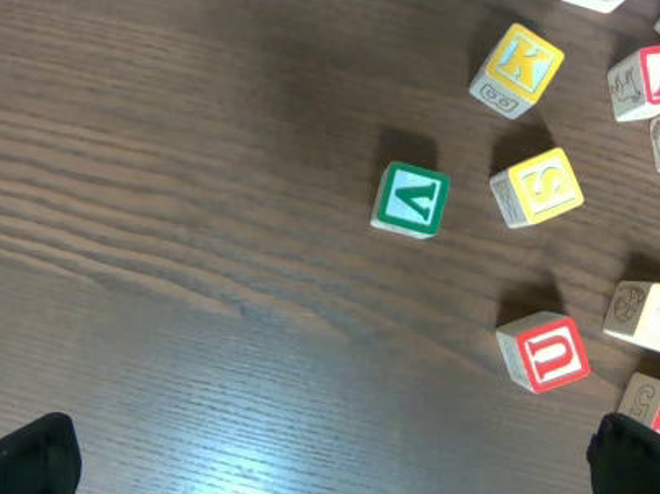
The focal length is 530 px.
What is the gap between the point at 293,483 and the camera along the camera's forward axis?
0.920 ft

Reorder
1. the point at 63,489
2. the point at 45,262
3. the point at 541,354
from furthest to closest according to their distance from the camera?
1. the point at 45,262
2. the point at 541,354
3. the point at 63,489

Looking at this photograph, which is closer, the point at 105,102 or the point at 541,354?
the point at 541,354

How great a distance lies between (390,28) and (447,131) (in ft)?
0.21

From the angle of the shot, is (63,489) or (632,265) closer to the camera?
(63,489)

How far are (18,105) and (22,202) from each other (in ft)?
0.17

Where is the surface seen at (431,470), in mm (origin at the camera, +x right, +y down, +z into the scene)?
(54, 120, 282)

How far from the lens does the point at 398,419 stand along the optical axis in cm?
28.3

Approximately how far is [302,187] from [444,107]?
8.9 cm

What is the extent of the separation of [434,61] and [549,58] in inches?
2.34

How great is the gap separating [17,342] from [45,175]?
91 mm

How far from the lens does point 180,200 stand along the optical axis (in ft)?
0.94

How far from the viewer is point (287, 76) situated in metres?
0.29

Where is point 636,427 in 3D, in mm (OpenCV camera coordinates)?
(51, 30, 86)

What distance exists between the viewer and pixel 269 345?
11.16 inches

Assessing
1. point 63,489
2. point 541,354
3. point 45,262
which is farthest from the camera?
point 45,262

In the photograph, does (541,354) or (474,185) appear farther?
(474,185)

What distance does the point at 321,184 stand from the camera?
28.8 centimetres

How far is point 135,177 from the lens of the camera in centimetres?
28.6

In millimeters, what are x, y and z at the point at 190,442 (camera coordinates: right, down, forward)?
(-74, 104, 280)

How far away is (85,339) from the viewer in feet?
0.93

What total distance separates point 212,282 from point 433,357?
0.12 metres

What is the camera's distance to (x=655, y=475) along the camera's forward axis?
79 millimetres
